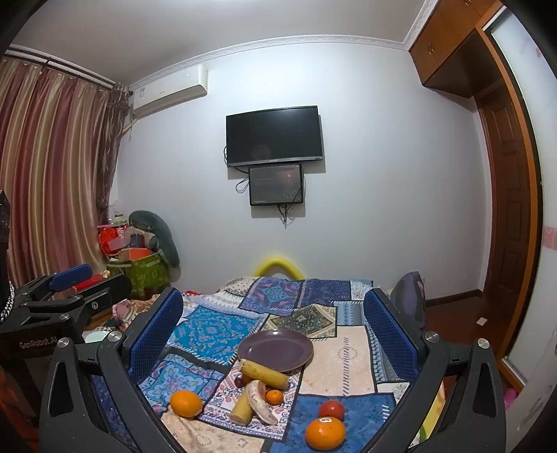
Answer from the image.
Q: Of the two, the dark red fruit at (238,382) and the small mandarin at (274,396), which is closest to the camera? Reply in plain English.
A: Looking at the dark red fruit at (238,382) and the small mandarin at (274,396), what sits nearer the lens is the small mandarin.
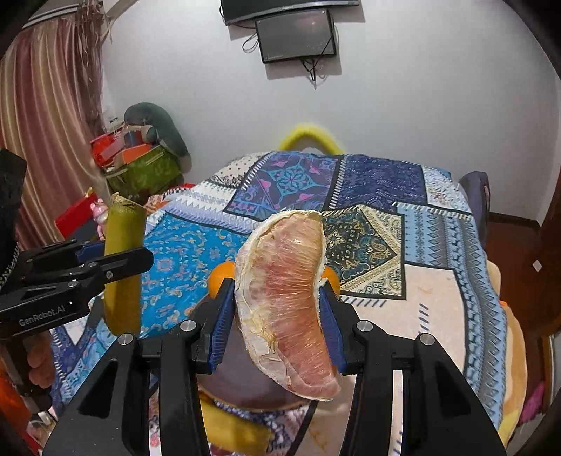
Q: Of the two, the plastic-wrapped pink pomelo wedge at (288,302) and the green bag at (144,172), which is closest to the camera? Reply in plain English.
A: Looking at the plastic-wrapped pink pomelo wedge at (288,302) and the green bag at (144,172), what sits nearer the lens is the plastic-wrapped pink pomelo wedge.
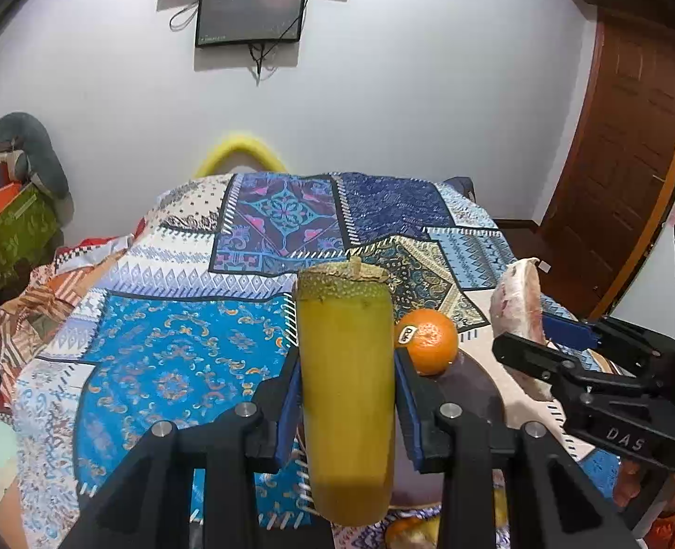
Q: Of the two, the patchwork cloth at (185,346) and pixel (547,251), which is closest to the camera? Reply in plain English.
A: Looking at the patchwork cloth at (185,346) and pixel (547,251), what sits nearer the lens is the patchwork cloth at (185,346).
